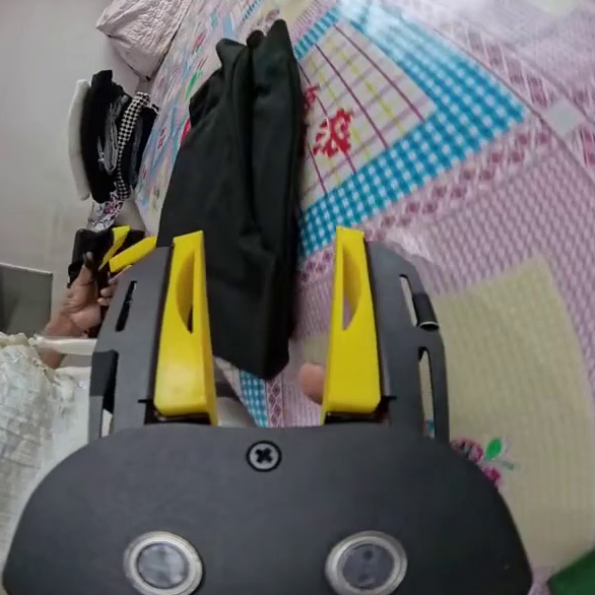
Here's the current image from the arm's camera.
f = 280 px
Query: Between the spot at pixel (141, 101) and the spot at pixel (168, 36), which is further from where the shot was taken? Tell me briefly.
Result: Looks like the spot at pixel (168, 36).
Query: What's the distance from my viewpoint to the spot at pixel (159, 23)? Tell me briefly.
Result: About 1.38 m.
Query: Camera-wise, the spot at pixel (82, 42) or the spot at pixel (419, 25), which is closer? Tell me briefly.
Result: The spot at pixel (419, 25), it seems.
Query: Camera-to-spot at pixel (177, 11) range? Tell me briefly.
Result: Estimated at 1.37 m.
Query: How far is the spot at pixel (109, 9) from where the picture was taken? Tell me briefly.
Result: About 1.18 m from the camera.
Query: I'm wondering how far the spot at pixel (168, 36) is from the spot at pixel (109, 9). Answer in a sentence.
Result: My estimate is 0.63 m.
